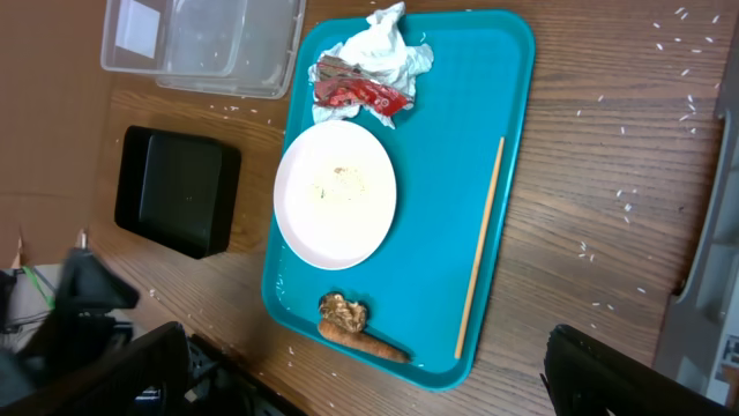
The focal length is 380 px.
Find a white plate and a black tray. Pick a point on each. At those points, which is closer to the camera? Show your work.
White plate: at (335, 183), depth ≈ 47.0 cm
Black tray: at (178, 180), depth ≈ 64.9 cm
Comparison: 47.0 < 64.9
Answer: white plate
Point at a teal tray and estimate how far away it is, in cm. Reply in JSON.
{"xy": [409, 282], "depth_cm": 43.3}
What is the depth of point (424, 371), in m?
0.419
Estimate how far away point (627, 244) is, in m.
0.333
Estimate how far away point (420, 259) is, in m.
0.428
